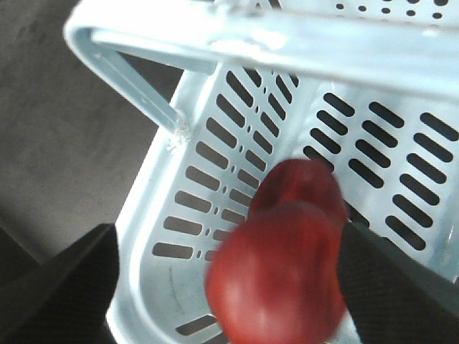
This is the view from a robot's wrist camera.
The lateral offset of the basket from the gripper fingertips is 3.9 in to the right.
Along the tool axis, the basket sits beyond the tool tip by 8.5 in.
